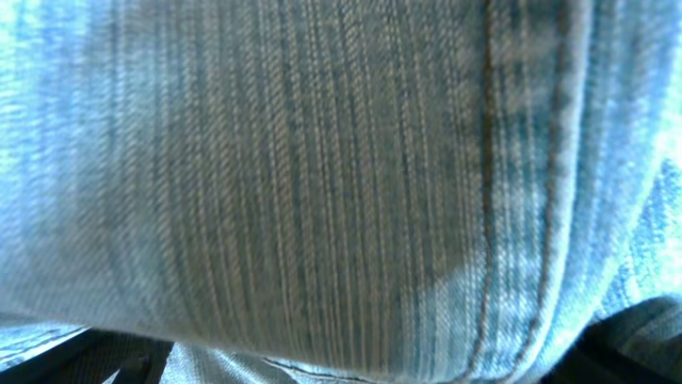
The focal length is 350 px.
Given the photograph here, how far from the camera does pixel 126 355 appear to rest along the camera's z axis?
0.250ft

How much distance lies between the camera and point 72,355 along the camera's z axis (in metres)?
0.062

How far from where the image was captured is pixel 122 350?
74mm

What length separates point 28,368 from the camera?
0.057 metres

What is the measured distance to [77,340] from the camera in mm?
66

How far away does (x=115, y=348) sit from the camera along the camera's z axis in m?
0.072
